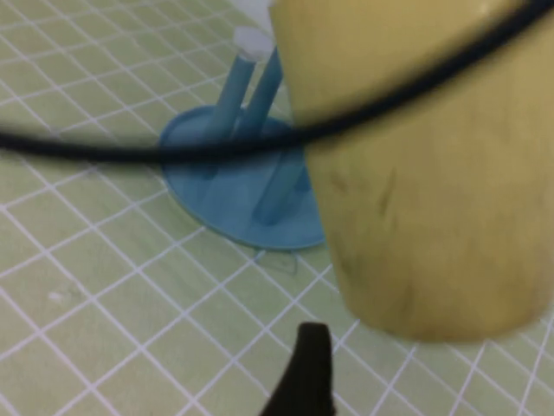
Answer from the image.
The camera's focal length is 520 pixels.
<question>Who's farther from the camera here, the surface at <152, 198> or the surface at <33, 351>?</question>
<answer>surface at <152, 198></answer>
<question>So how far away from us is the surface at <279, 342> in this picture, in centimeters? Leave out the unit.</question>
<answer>36.3</answer>
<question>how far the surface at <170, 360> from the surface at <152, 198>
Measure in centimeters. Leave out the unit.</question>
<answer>13.2</answer>
